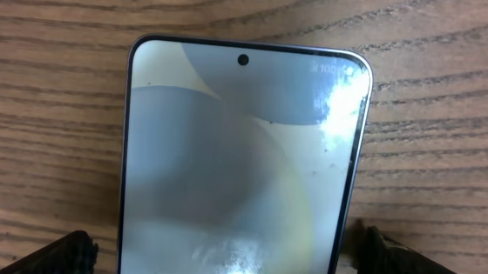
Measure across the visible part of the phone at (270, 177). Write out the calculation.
True span ≈ 7.7 cm
Opposite edges: (122, 167), (353, 183)
Span in pixels = √((353 - 122)² + (183 - 167)²) = 232 px
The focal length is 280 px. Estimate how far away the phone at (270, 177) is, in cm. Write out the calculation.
Depth = focal length · true span / span in pixels = 280 · 7.7 / 232 = 9.3 cm
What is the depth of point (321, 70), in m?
0.084
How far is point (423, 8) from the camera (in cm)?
8.6
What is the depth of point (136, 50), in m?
0.093
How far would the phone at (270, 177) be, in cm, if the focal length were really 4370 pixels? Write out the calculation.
Depth = focal length · true span / span in pixels = 4370 · 7.7 / 232 = 145.0 cm
